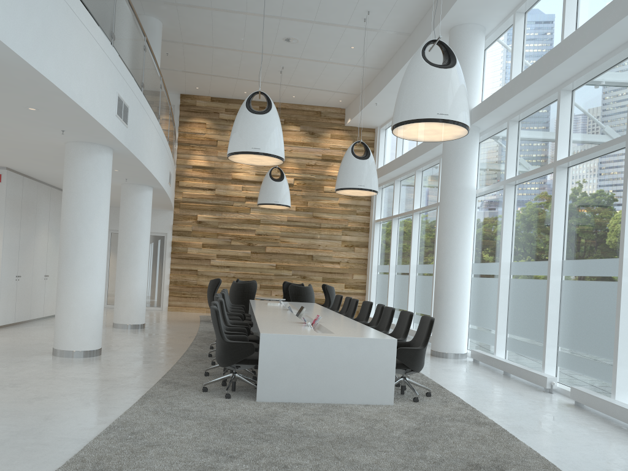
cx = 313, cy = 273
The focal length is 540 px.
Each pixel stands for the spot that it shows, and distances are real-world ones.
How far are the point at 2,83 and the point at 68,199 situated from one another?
2623mm

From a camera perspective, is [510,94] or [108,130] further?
[510,94]

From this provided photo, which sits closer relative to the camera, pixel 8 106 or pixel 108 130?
pixel 8 106

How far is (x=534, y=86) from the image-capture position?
786cm

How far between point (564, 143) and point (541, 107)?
1.09m

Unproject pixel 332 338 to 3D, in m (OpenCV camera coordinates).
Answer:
(0.20, 0.71, 5.87)

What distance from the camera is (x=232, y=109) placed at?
16.9 m

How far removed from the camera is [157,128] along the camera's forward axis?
10488mm

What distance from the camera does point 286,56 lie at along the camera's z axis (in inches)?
526

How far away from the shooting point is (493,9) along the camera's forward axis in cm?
941

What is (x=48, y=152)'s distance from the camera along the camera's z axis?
8721 mm

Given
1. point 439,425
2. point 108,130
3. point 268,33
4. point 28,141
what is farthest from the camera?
point 268,33

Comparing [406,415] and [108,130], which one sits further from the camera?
[108,130]

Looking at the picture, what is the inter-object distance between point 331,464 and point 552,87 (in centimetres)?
653

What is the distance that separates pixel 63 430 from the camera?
445cm

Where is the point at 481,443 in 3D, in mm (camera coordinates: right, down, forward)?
(1464, 1483, 4747)

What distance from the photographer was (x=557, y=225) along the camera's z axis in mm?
7711

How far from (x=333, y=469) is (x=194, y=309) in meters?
13.5

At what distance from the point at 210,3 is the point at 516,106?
20.9 feet

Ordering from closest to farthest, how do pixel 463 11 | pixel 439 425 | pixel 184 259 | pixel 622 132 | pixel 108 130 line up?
pixel 439 425, pixel 622 132, pixel 108 130, pixel 463 11, pixel 184 259

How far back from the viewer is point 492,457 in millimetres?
4344

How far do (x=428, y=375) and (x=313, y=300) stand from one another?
17.5ft

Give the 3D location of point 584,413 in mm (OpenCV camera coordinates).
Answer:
(3083, 1592, 6192)
